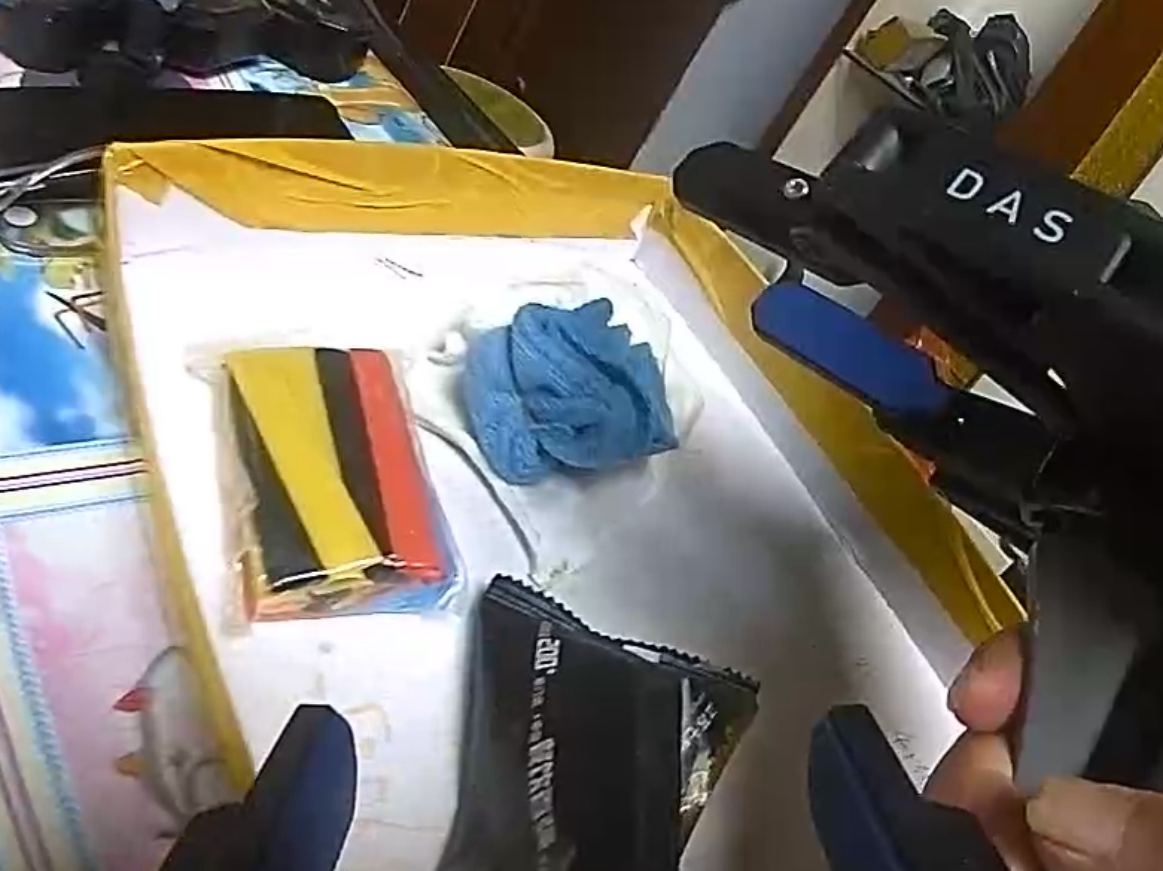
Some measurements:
Does the blue knit cloth at <568, 411> come in narrower than 30 millimetres? True or false?

False.

So if the white tray at <784, 523> were to go to where the black pouch at <575, 836> is, what's that move in the camera's left/right, up/down and forward/back? Report lengths in millimeters.

72 to the left, 52 down, 151 back

If the black pouch is your reference, is the blue knit cloth at <568, 411> up or down in this image?

up

left or right: which way does the blue knit cloth at <568, 411> go to reach the white tray at <784, 523>?

right

compared to the black pouch, is the blue knit cloth at <568, 411> closer to or farther from the camera?

farther

